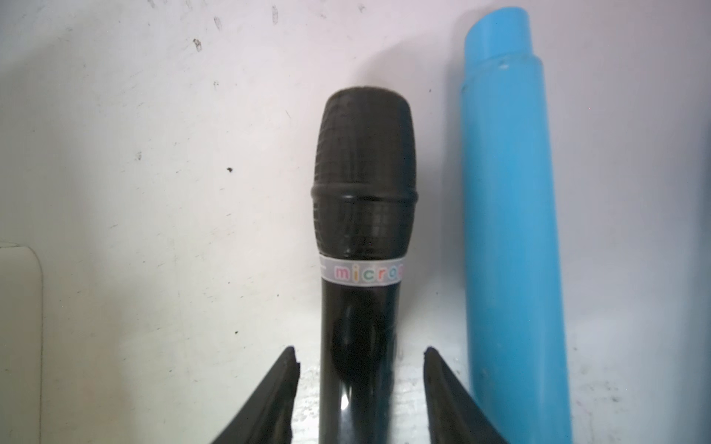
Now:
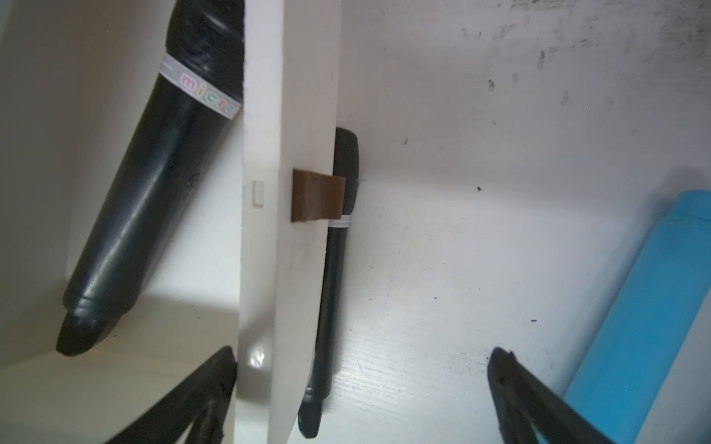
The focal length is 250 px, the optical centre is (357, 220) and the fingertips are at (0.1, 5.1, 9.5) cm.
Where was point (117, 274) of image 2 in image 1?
out of view
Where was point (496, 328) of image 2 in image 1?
[316, 335]
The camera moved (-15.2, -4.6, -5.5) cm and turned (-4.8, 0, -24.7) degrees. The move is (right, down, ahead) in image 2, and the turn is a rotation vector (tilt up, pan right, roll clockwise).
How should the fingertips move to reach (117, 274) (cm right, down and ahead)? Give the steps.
In image 1: out of view, so can't triangulate
Depth by eye: about 20.5 cm
Right of the camera: about -19.8 cm
Down from the camera: about 4.2 cm
From the fingertips = (right, down, depth) - fingertips = (-19.8, 4.2, 20.5) - (0.1, 5.1, 9.5) = (-19.9, -0.9, 11.0) cm
Between the fingers? no
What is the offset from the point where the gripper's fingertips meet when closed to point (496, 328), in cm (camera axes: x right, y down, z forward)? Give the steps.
In image 1: (316, 335)
Lens distortion: small
Corrected for the turn = (316, 335) rotated by (4.8, 0, 24.7) degrees = (279, 285)
Parallax in x = 279 - 496 = -217 px
Pixels from centre = 279 - 357 = -78 px
Depth = (focal length * move right - pixels from centre * move ahead) / parallax = (250 * (-15.2) - (-78) * (-5.5)) / (-217) = (-3800 - 429) / (-217) = -4229 / (-217) = 19.5 cm
Right of the camera: about 10.8 cm
Down from the camera: about 7.8 cm
From the fingertips = (right, down, depth) - fingertips = (10.8, 7.8, 19.5) - (0.1, 5.1, 9.5) = (10.7, 2.7, 10.0) cm
Between the fingers? no
